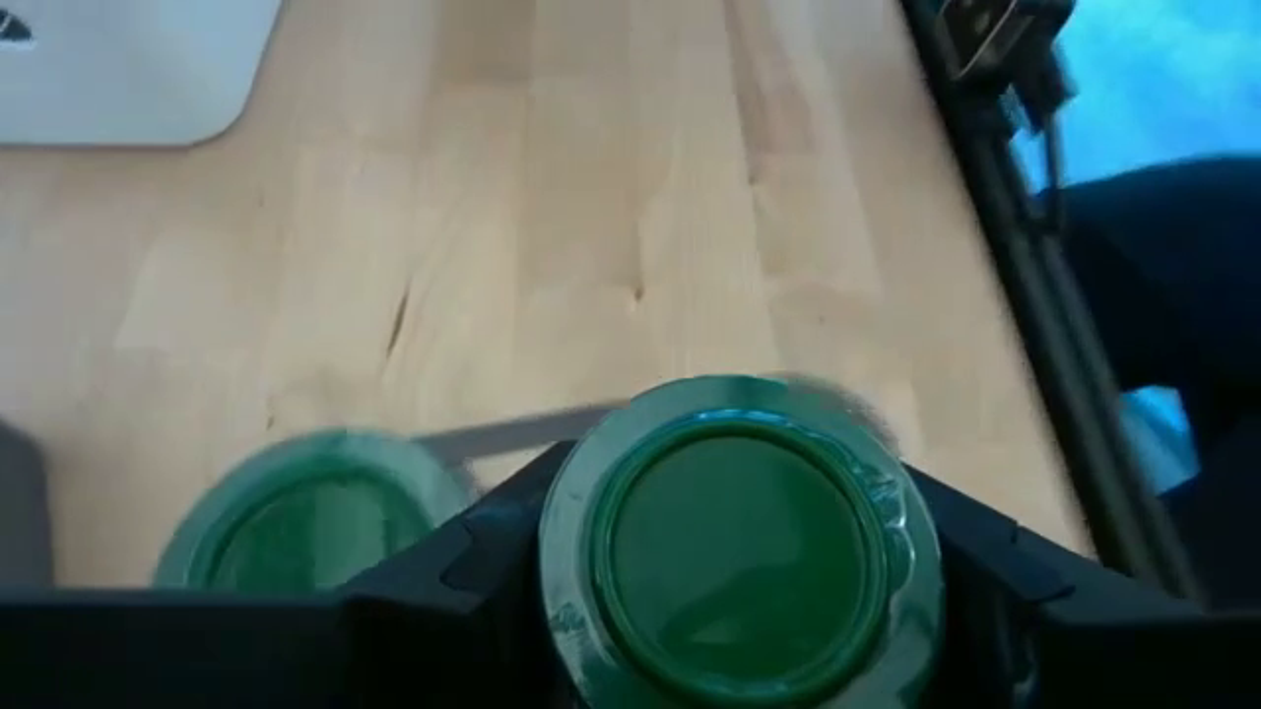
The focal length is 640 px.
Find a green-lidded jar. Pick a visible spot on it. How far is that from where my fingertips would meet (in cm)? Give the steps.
Where the fingertips would meet: at (695, 473), depth ~ 11.0 cm
Green-lidded jar: at (739, 536), depth ~ 7.0 cm
Ahead = object depth - fingertip depth = 7.0 - 11.0 = -4.0 cm
Right of the fingertips ~ 0.1 cm
Down from the fingertips ~ 0.0 cm
Straight-line distance = sqrt(ahead**2 + right**2 + down**2) = sqrt((-4.0)**2 + 0.1**2 + 0.0**2) = 4.0 cm
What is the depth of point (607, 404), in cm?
22.2
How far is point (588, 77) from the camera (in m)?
0.29
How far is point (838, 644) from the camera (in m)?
0.07
